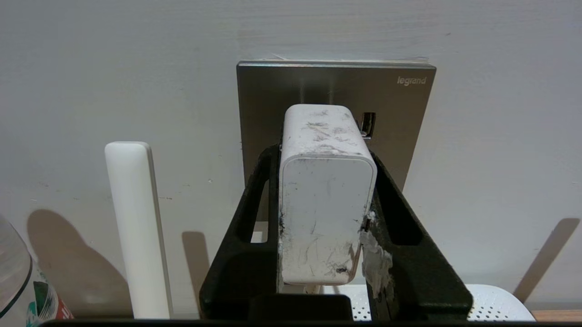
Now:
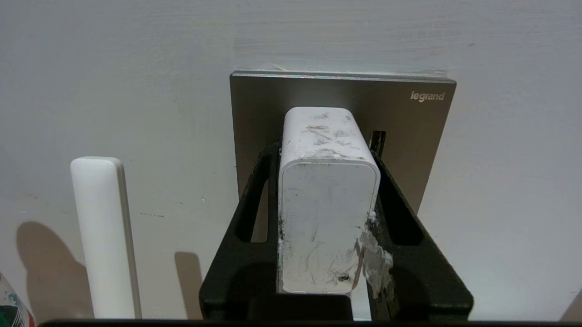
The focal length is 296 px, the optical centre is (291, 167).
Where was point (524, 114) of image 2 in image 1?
[493, 94]
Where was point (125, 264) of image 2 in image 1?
[155, 236]
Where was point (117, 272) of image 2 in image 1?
[149, 243]
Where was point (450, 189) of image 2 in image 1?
[432, 163]
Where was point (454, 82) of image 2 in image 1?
[434, 68]
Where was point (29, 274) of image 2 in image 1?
[40, 261]
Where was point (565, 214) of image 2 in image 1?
[528, 181]
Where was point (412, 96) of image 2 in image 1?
[398, 81]
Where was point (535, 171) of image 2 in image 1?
[503, 145]
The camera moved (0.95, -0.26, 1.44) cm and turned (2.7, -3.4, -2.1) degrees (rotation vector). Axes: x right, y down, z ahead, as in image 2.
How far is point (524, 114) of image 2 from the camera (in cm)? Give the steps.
Same point in image 1: (493, 94)
Lens distortion: small
With the camera's turn undone = (493, 94) rotated by (-2.7, 3.4, 2.1) degrees = (520, 114)
Parallax in x = 520 - 524 = -4 px, too small to triangulate
Depth ≈ 13.1 cm
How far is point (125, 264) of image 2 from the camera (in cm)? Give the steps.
Same point in image 1: (155, 236)
Lens distortion: small
With the camera's turn undone = (155, 236) rotated by (-2.7, 3.4, 2.1) degrees = (172, 244)
Parallax in x = 172 - 125 = 47 px
Pixels from centre = 172 - 291 = -119 px
Depth = (focal length · move right - pixels from centre · move ahead) / parallax = (296 · 0.95 - (-119) · 1.44) / 47 = (281.2 - (-171.36)) / 47 = 452.56 / 47 = 9.6 cm
